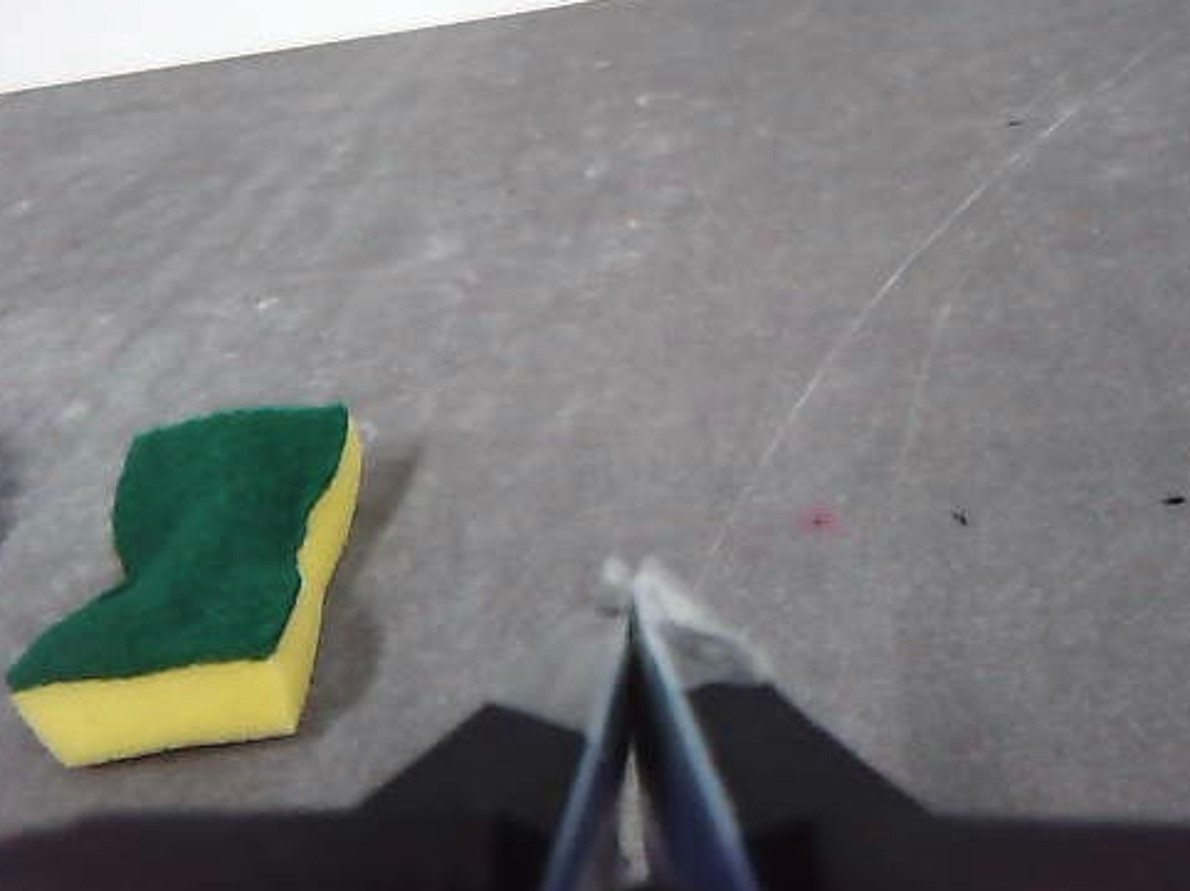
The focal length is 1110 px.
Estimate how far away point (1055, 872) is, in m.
0.06
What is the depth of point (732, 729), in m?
0.09
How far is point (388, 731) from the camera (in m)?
0.27
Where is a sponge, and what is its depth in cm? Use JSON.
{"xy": [196, 652], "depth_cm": 25.2}
